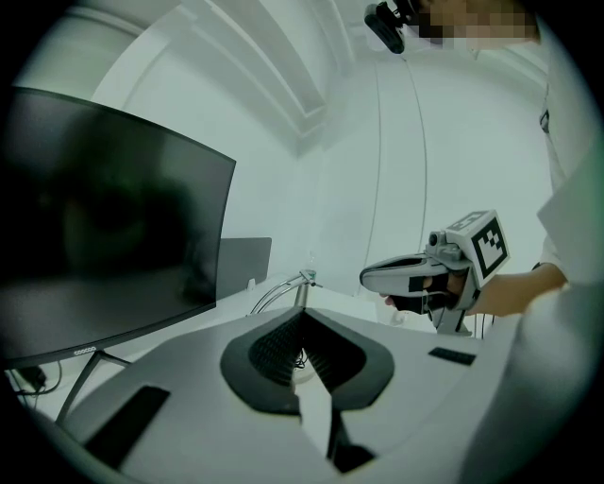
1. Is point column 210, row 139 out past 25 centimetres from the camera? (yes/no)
yes
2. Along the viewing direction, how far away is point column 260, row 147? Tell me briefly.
Approximately 57.3 centimetres.
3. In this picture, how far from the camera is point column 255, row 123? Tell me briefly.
Roughly 50.7 centimetres.
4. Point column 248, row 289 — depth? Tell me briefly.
It's about 62.2 centimetres away.
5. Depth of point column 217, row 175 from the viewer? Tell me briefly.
Estimated at 24.6 centimetres.
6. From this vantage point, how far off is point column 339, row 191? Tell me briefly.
Point column 339, row 191 sits about 86.2 centimetres away.
